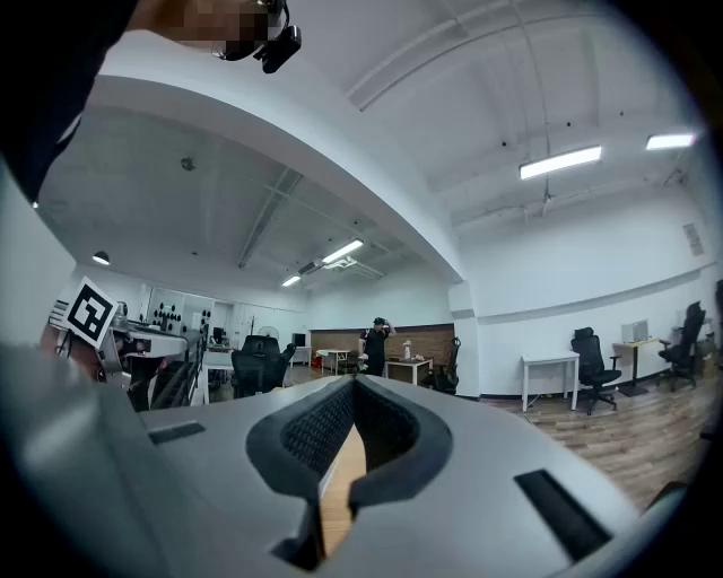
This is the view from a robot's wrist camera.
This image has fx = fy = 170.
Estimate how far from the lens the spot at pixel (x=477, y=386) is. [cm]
Roughly 234 cm.
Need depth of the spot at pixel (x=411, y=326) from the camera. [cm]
368 cm from the camera.
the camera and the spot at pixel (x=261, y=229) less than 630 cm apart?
yes
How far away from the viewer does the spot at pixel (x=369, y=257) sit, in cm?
I'd estimate 433 cm.
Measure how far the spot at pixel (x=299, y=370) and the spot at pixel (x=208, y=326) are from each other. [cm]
~334 cm
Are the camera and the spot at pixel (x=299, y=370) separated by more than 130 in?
yes
